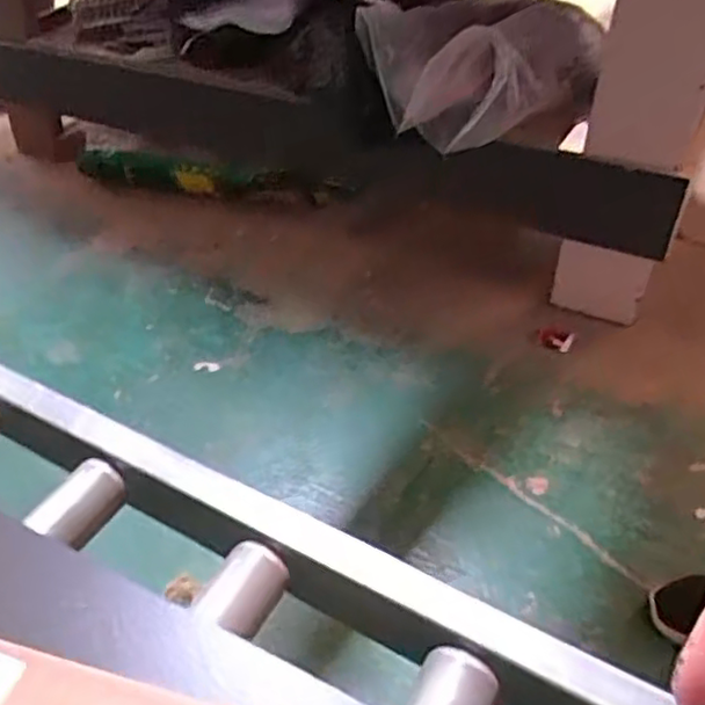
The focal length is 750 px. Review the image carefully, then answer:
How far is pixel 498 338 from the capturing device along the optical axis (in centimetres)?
148.9

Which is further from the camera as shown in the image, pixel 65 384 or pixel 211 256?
pixel 211 256

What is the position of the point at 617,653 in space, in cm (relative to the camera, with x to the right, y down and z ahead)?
(31.7, 36.3, 93.9)

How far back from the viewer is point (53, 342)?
4.566ft

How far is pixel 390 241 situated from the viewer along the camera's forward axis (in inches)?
60.50

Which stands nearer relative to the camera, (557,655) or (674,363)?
(557,655)

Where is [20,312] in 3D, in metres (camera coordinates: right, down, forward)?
(-0.665, -0.081, 1.449)

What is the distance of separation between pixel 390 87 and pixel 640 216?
1.651 feet

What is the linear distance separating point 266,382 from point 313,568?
26.01 inches

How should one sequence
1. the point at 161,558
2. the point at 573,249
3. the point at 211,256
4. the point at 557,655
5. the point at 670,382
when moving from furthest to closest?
the point at 211,256 → the point at 573,249 → the point at 670,382 → the point at 161,558 → the point at 557,655

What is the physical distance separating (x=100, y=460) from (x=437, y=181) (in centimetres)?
97.4

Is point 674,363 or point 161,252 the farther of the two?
point 161,252

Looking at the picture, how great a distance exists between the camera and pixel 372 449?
1.204 m

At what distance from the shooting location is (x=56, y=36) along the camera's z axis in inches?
71.00

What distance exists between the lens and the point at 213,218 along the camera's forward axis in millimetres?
1746

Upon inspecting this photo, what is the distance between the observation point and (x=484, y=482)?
114.3cm

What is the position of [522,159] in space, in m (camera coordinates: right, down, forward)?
(0.311, -0.357, 1.428)

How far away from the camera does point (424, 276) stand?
4.957 feet

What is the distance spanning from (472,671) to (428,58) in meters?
1.028

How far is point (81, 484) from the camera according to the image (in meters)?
0.707

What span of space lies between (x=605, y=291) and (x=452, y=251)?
0.290 metres

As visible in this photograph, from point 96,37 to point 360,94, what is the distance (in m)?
0.773

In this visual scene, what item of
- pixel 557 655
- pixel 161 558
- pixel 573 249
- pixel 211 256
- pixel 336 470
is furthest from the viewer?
pixel 211 256
